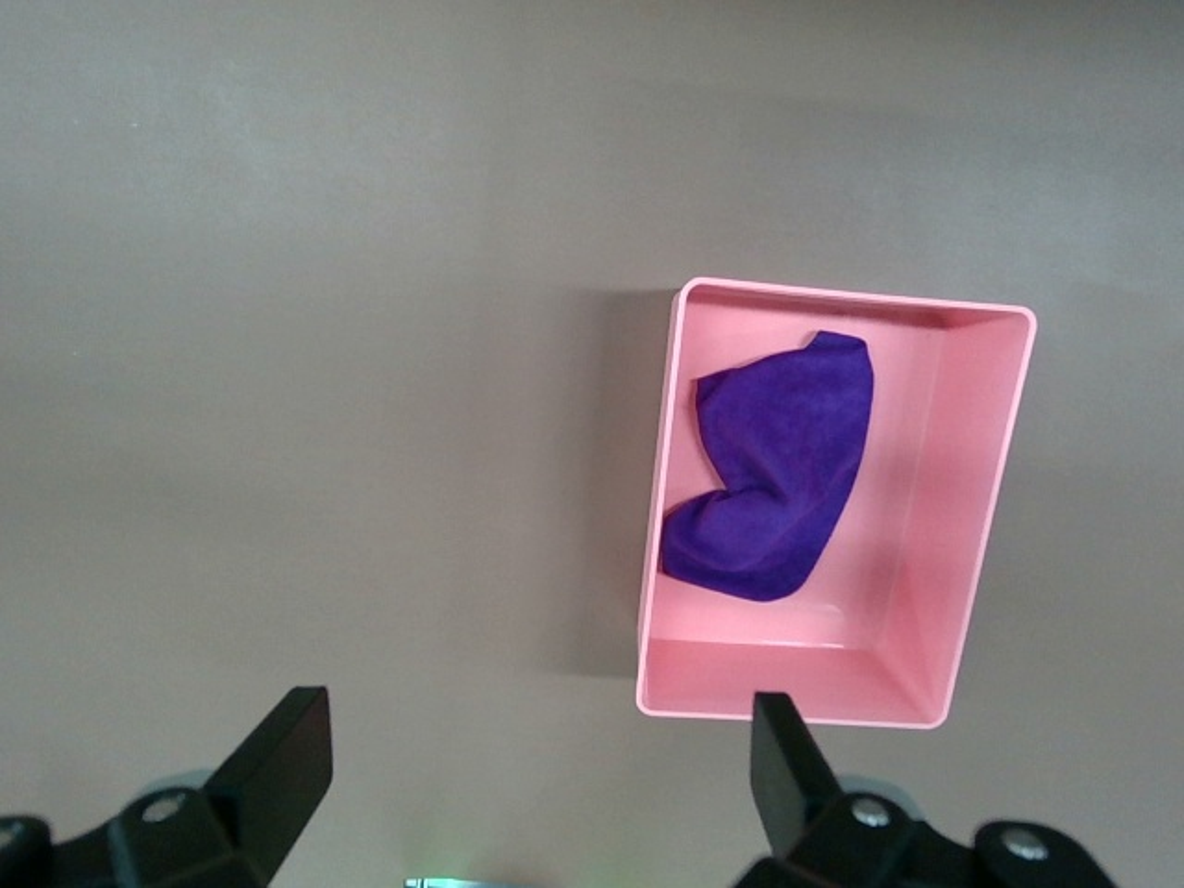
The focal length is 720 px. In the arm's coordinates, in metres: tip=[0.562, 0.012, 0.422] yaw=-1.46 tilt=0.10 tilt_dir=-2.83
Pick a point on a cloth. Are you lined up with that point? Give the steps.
Cloth: pixel (779, 463)
Where the gripper would land: (566, 410)
Offset right in the image ≈ 0.161 m
Offset up in the image ≈ -0.036 m
Image right, in the arm's axes = (cos(yaw), sin(yaw)) = (cos(-1.46), sin(-1.46)) = (0.111, -0.994)
Image up, in the arm's axes = (-sin(yaw), cos(yaw)) = (0.994, 0.111)
Move = offset right × image right + offset up × image up = 0.161 × (0.111, -0.994) + (-0.036) × (0.994, 0.111) = (-0.018, -0.164) m
New position = tip + move = (0.562, 0.012) + (-0.018, -0.164) = (0.544, -0.152) m
Distance to move = √((-0.018)² + (-0.164)²) = 0.165 m
Lined up (within 0.02 m)? 0.165 ≥ 0.02, so no
